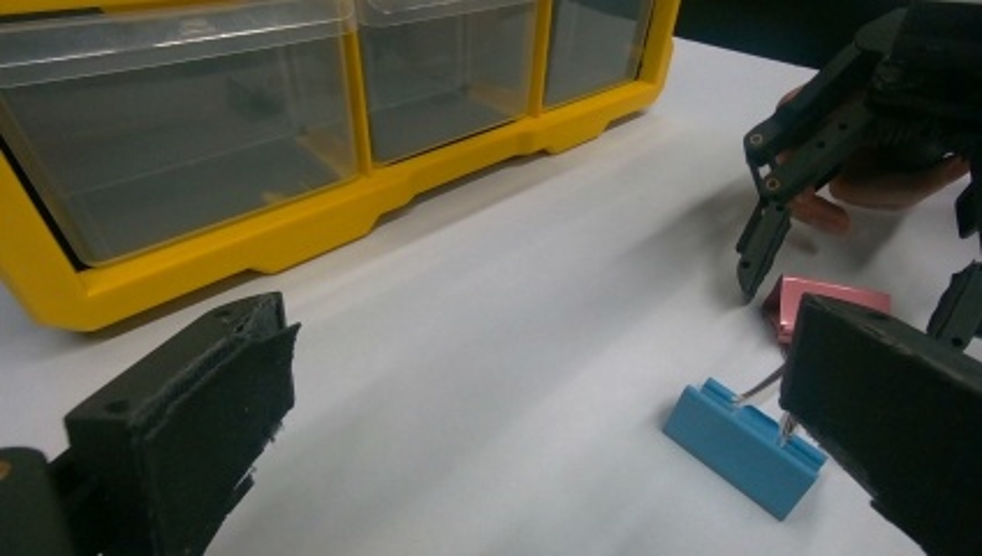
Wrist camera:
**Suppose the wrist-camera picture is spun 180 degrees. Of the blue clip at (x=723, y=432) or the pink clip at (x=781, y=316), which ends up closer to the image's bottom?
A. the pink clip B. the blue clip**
A. the pink clip

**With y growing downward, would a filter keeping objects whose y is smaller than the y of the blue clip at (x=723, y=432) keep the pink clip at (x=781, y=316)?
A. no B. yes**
B. yes

